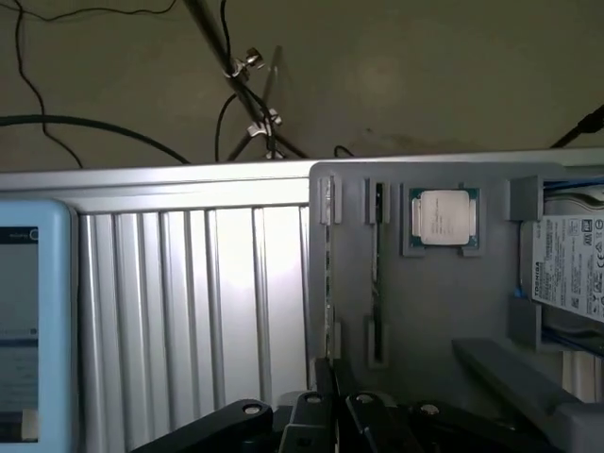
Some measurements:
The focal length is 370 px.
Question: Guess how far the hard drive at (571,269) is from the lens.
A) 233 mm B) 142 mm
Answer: A

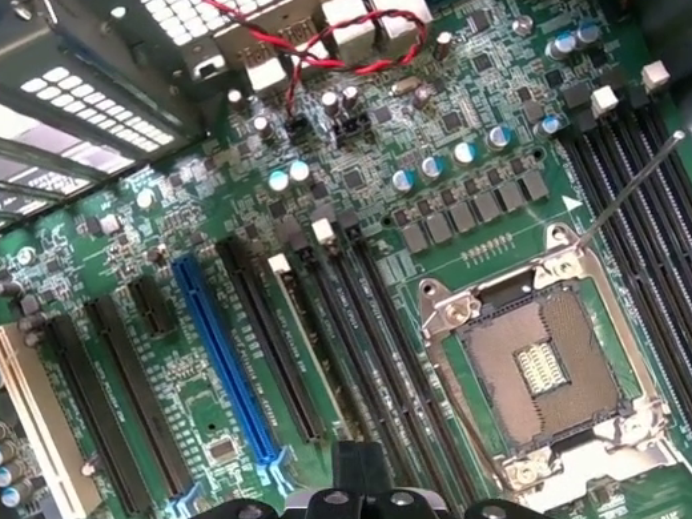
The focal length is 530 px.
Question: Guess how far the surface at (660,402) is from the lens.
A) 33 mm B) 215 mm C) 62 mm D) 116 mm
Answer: B

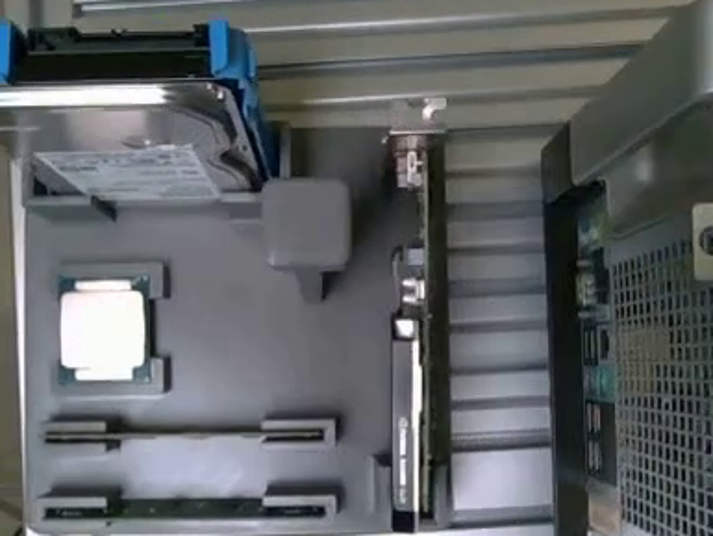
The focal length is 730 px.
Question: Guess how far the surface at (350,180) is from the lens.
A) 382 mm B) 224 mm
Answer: A

